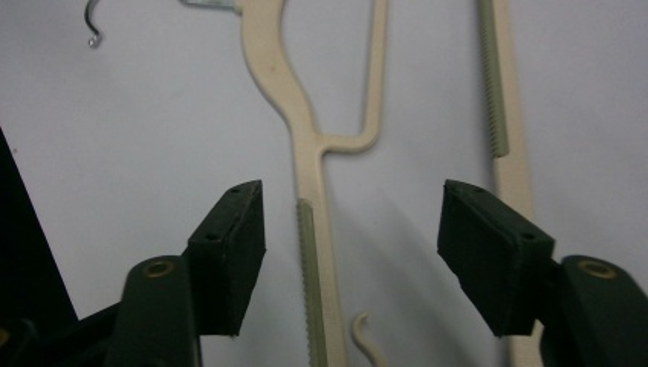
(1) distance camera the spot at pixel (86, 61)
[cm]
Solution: 15.7cm
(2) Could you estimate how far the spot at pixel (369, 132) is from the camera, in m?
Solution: 0.137m
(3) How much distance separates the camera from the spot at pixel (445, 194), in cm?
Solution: 9.0cm
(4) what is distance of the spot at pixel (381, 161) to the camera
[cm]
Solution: 13.4cm
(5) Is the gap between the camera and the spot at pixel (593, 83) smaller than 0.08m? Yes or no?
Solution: No
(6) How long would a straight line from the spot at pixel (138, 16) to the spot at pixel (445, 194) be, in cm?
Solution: 17.2cm
